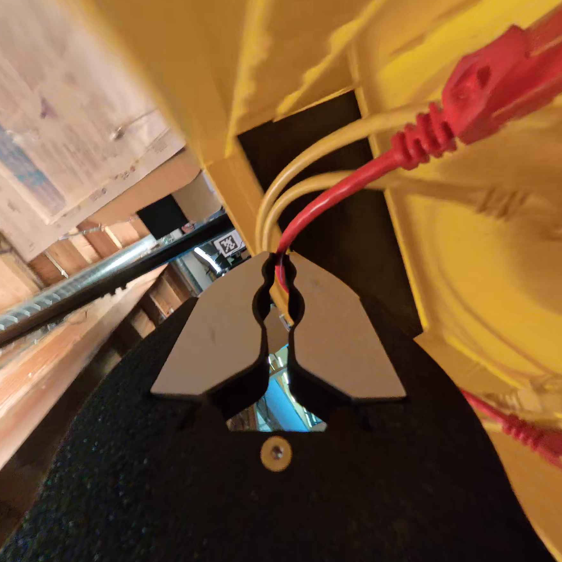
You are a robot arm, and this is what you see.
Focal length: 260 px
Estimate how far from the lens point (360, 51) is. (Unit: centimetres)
12 centimetres
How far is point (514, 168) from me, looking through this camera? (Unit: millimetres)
88 millimetres
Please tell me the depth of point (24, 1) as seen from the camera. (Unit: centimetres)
24 centimetres
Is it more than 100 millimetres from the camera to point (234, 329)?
no
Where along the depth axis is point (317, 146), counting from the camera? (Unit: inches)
4 inches
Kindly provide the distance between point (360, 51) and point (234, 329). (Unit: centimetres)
14 centimetres
